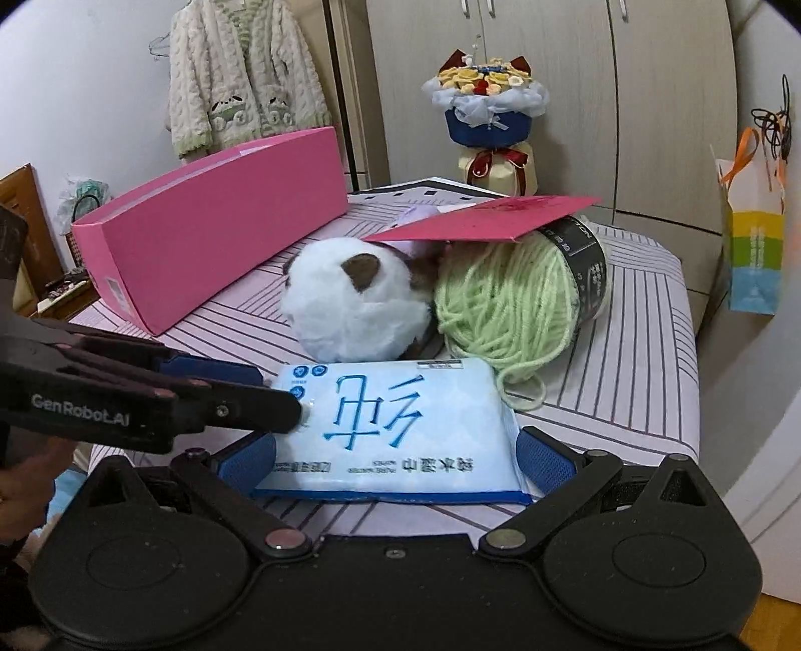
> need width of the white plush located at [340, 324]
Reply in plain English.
About 7.9 cm across.
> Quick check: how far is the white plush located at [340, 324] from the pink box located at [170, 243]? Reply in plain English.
approx 19.8 cm
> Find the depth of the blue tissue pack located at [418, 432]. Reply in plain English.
15.4 cm or so.
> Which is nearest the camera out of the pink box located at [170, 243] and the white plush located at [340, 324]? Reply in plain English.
The white plush is closer to the camera.
